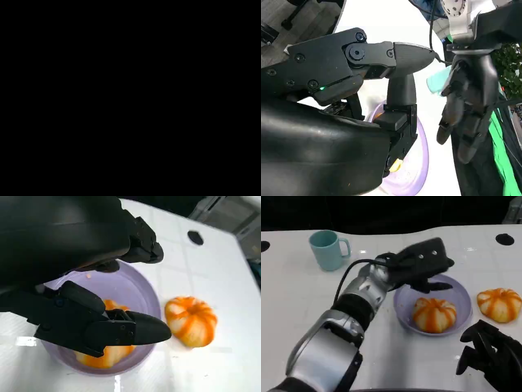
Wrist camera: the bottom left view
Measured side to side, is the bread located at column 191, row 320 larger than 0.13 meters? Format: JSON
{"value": false}
